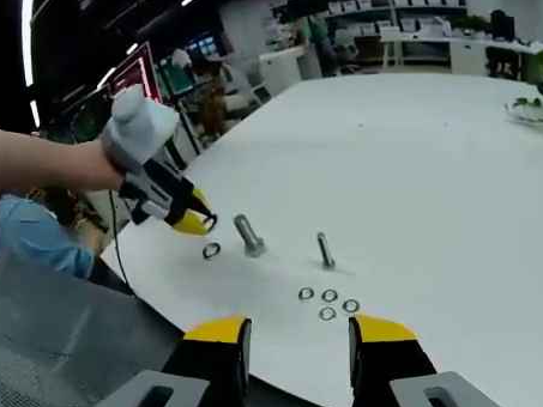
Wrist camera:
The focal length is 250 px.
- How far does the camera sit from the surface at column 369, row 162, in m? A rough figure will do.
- ~0.47 metres.
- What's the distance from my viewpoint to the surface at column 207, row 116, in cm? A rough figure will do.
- ~276 centimetres.
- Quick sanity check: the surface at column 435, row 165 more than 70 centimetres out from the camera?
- No.
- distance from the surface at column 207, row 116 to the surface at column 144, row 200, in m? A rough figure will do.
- ~2.75 metres.
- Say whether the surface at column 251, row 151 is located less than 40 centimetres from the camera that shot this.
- No.
